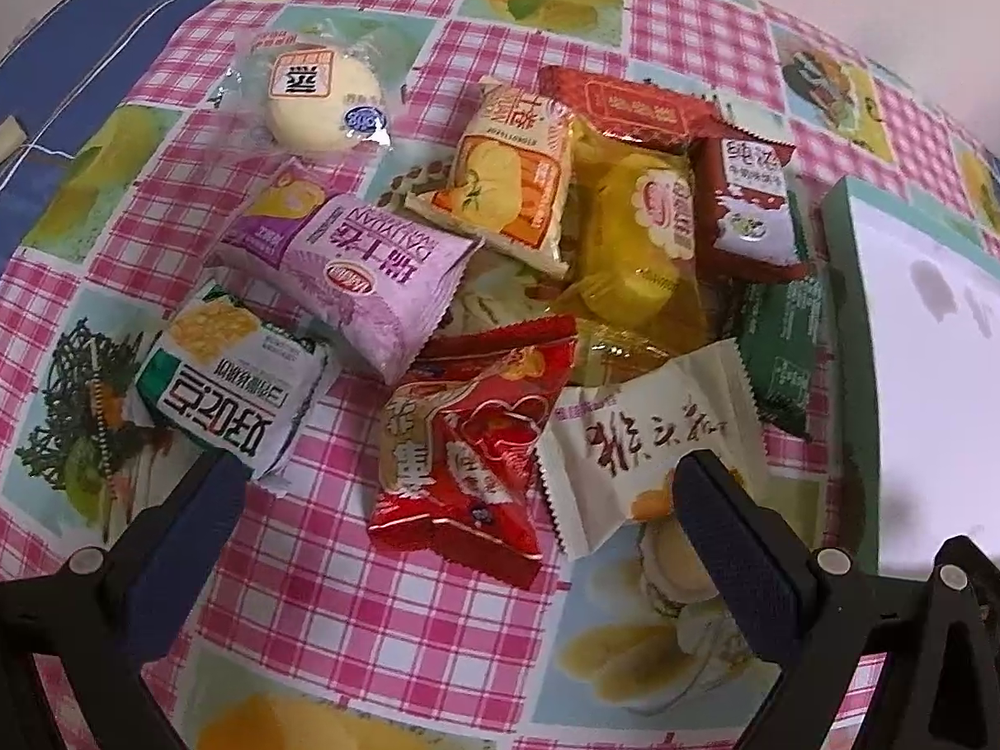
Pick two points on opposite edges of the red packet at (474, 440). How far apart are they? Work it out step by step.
Actual size ≈ 4.6 cm
Endpoints: (379, 425), (533, 450)
Size in pixels = sqrt((533 - 379)^2 + (450 - 425)^2) = 156 px
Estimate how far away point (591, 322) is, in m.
0.183
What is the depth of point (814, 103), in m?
0.293
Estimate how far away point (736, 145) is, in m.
0.201
